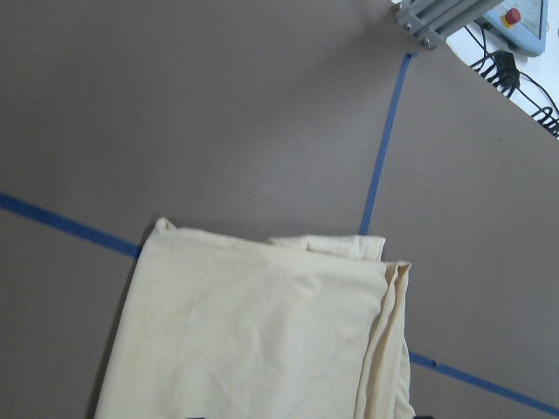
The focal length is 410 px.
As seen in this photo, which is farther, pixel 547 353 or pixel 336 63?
pixel 547 353

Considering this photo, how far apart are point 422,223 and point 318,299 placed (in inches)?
6.56

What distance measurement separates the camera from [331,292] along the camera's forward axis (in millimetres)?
378

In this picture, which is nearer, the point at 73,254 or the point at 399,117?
the point at 73,254

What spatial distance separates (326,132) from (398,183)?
0.345 feet

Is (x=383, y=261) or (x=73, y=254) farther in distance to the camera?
(x=383, y=261)

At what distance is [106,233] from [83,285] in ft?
0.131

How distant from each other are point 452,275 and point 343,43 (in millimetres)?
290

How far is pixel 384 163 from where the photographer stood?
17.64 inches

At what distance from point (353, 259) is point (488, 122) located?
1.036 feet

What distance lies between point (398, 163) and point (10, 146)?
0.367 metres

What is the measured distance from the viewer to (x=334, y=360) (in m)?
0.366

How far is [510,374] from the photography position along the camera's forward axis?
48.5cm

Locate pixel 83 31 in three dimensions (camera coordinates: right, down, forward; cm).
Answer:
(-15.4, -14.1, 31.8)

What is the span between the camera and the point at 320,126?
1.358 feet

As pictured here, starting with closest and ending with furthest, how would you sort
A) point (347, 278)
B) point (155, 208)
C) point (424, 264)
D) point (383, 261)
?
point (155, 208) → point (347, 278) → point (383, 261) → point (424, 264)

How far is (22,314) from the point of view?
26.5cm

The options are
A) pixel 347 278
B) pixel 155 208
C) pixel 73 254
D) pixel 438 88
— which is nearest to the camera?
pixel 73 254

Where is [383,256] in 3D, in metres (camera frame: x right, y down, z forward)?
(0.107, 0.046, 0.420)

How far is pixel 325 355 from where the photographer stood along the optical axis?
362 millimetres

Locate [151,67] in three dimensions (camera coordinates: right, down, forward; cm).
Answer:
(-10.7, -12.0, 33.9)

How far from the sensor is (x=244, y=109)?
0.374 m

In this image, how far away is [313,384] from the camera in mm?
353
